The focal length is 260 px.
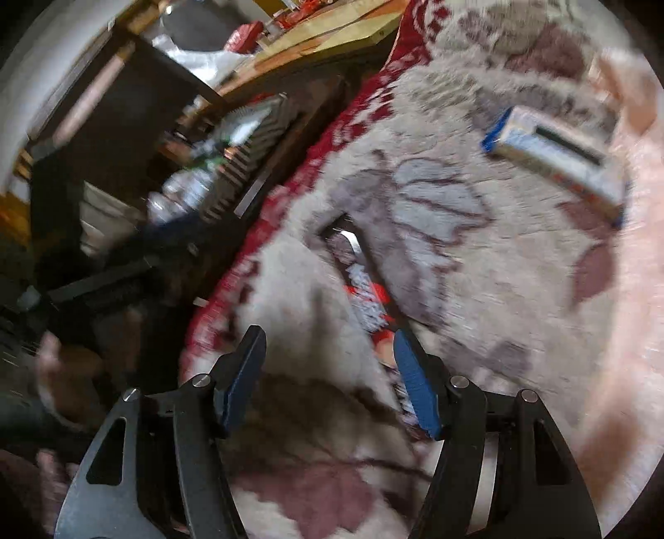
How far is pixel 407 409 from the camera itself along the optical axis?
12.5 cm

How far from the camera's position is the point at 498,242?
13.0 cm

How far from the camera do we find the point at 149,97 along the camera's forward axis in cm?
38.0

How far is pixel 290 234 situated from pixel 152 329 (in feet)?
0.76

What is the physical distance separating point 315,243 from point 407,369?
0.12 m

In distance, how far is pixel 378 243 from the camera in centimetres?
16.0

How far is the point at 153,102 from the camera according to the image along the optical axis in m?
0.39

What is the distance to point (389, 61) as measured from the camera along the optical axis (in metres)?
0.29

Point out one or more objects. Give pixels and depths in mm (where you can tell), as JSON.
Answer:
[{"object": "stick", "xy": [365, 298], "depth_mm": 150}, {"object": "box", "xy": [556, 161]}]

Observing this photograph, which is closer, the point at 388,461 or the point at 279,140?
the point at 388,461

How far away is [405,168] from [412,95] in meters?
0.11

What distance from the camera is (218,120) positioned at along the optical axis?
1234 millimetres

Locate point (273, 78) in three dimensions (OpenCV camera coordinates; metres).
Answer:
(-0.168, -0.583, 0.602)

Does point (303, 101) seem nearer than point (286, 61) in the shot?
Yes

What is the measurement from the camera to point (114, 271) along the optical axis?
9.4 centimetres

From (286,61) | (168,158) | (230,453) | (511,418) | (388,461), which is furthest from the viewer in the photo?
(168,158)

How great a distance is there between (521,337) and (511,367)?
0.65 inches

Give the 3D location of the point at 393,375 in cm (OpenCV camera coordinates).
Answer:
(3.8, 6.0, 13.7)
